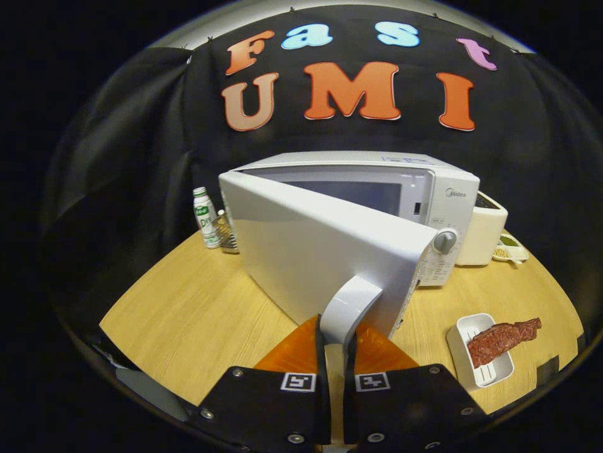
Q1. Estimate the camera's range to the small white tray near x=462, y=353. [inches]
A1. about 6.0 inches

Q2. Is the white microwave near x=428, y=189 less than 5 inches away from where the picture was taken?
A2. no

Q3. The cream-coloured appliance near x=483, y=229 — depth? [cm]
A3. about 30.6 centimeters

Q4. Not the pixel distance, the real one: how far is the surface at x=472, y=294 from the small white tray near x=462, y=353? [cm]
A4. about 18.3 centimeters

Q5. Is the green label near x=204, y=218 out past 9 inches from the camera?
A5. yes

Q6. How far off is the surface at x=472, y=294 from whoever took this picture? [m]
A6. about 0.278 meters

